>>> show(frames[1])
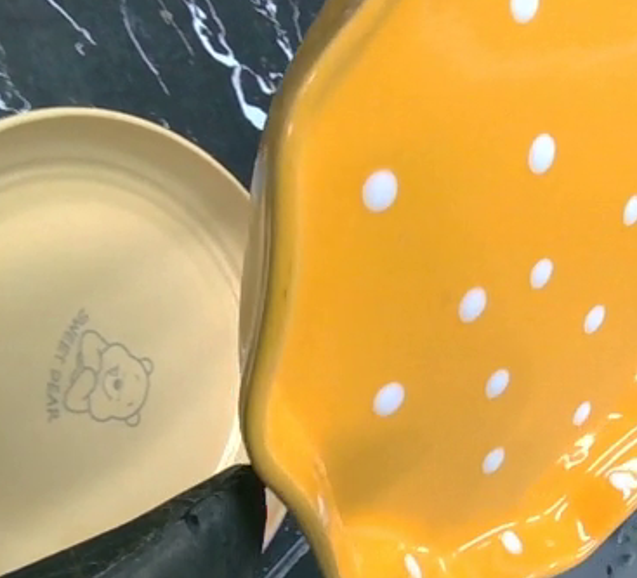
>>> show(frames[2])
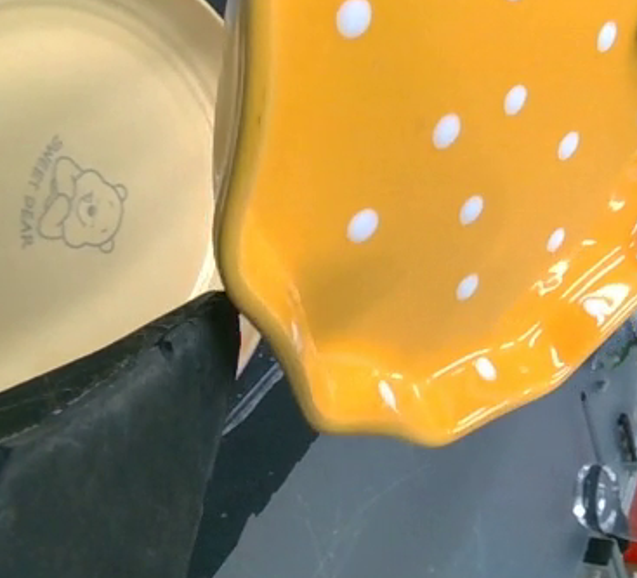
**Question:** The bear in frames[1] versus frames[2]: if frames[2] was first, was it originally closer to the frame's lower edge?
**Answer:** No

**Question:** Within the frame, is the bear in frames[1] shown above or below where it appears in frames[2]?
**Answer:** Below

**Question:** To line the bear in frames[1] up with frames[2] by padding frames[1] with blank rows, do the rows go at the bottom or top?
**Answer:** Bottom

